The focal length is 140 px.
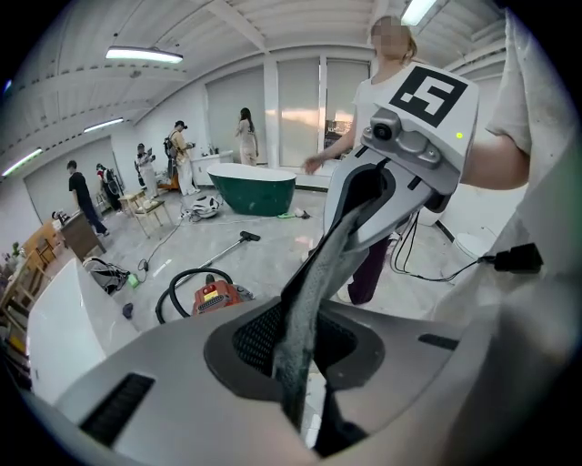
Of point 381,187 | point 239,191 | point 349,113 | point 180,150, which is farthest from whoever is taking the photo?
point 180,150

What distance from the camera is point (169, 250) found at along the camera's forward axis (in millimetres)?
1303

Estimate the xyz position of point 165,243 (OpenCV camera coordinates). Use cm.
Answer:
(-158.2, 14.8, 140.2)

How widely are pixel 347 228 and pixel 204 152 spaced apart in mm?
3997

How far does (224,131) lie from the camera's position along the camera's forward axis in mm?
2545

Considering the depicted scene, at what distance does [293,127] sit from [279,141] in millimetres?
384

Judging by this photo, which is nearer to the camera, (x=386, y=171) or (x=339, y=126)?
(x=386, y=171)

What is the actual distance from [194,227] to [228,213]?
0.539 meters

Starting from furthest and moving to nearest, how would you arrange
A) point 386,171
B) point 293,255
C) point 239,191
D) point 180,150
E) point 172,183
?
point 172,183 > point 180,150 > point 239,191 > point 293,255 > point 386,171

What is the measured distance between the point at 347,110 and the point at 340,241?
3020 millimetres

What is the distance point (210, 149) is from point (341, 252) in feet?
12.567

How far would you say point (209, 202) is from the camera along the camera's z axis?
182.9 cm

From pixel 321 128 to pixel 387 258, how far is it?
2.440 m

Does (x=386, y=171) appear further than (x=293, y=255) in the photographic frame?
No

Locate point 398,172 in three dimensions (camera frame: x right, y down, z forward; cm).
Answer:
(9.9, -5.4, 10.0)

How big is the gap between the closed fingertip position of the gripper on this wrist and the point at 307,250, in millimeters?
1250

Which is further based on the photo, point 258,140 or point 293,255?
point 258,140

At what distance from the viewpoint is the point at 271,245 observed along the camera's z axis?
1.403m

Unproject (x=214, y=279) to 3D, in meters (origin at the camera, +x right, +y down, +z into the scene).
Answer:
(-0.472, 0.300, 0.769)

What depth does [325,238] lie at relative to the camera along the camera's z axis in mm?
119

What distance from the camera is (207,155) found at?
2.833m

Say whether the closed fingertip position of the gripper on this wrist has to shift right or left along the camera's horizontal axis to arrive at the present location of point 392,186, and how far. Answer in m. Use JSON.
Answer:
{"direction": "right", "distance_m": 0.083}

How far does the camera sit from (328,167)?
2559 millimetres

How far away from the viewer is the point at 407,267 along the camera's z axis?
110.7 centimetres

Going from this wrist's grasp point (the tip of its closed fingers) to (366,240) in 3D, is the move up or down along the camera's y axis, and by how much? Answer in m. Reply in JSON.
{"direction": "up", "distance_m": 0.046}

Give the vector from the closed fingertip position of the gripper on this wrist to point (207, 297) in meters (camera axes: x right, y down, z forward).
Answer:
(-0.356, 0.224, 0.391)

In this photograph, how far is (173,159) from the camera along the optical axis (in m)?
2.288
